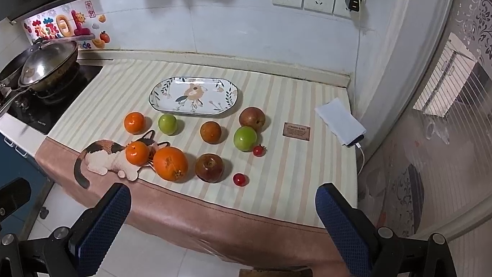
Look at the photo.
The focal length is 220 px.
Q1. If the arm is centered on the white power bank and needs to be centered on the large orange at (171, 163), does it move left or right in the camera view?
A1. left

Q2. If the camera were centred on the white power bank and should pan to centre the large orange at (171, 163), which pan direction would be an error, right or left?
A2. right

